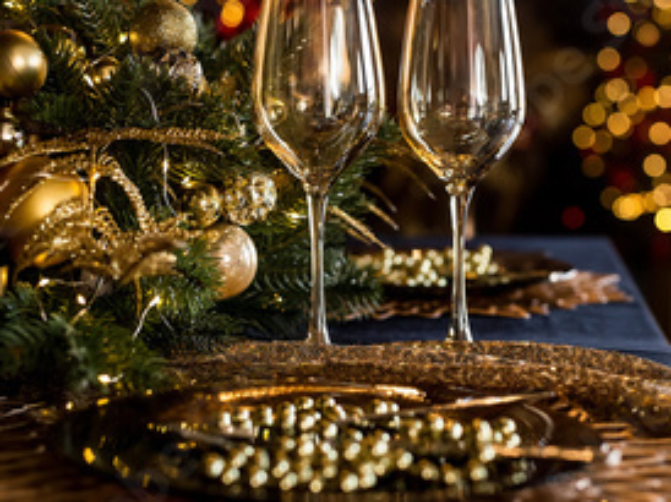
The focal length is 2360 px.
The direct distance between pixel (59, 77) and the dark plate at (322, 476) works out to 2 feet.
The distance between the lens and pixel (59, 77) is 5 feet.
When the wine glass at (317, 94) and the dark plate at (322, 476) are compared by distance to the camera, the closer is the dark plate.
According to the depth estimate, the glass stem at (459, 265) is 5 feet from the camera.
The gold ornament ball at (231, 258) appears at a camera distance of 5 feet.
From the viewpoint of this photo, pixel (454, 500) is 4 feet away.
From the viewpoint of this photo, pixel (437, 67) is 5 feet away.
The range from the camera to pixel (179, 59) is 5 feet.
